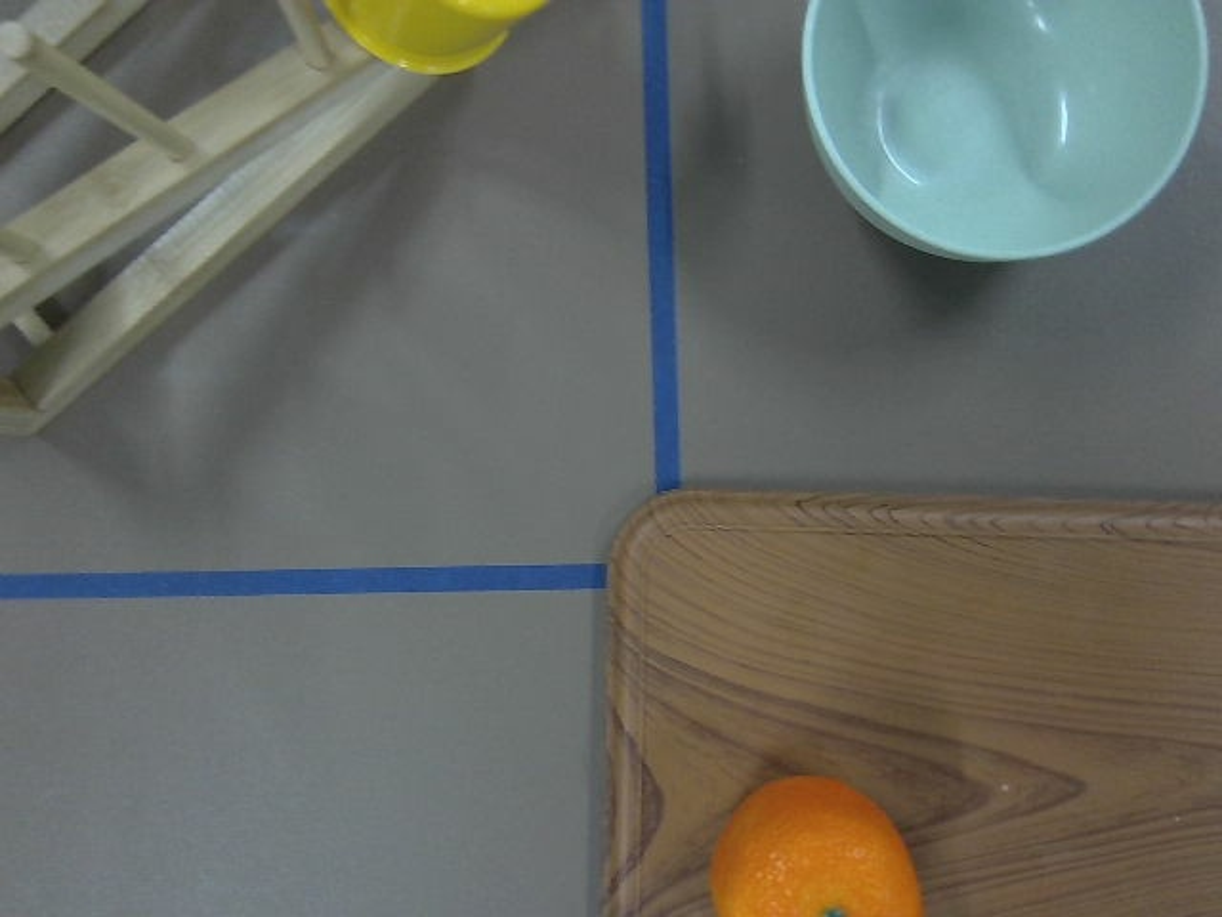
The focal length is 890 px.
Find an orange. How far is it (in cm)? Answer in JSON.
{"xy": [808, 849], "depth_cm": 29.0}
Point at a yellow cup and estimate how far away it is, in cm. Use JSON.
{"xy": [426, 37], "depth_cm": 29.0}
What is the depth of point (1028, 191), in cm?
34.2
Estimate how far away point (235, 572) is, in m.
0.35
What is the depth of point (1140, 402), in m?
0.35
